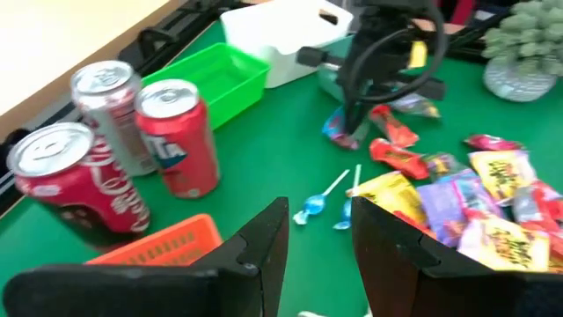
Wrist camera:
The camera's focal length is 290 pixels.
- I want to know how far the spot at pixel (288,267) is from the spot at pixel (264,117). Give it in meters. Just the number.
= 0.225
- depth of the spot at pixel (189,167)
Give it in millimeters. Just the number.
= 283
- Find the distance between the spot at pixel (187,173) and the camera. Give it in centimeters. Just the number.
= 28.9
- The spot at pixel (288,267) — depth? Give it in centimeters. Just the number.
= 28.1
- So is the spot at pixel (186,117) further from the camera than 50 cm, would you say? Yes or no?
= no
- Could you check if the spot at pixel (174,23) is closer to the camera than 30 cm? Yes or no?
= no
